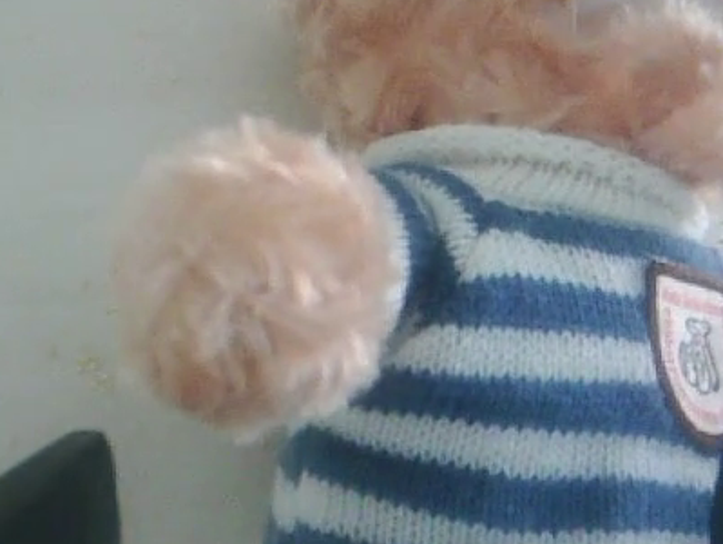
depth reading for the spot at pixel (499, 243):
163 millimeters.
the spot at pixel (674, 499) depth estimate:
161 millimeters.
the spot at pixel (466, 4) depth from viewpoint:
189 millimeters.
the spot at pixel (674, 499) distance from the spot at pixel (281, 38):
168 millimeters.
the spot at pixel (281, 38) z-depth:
261 millimeters.
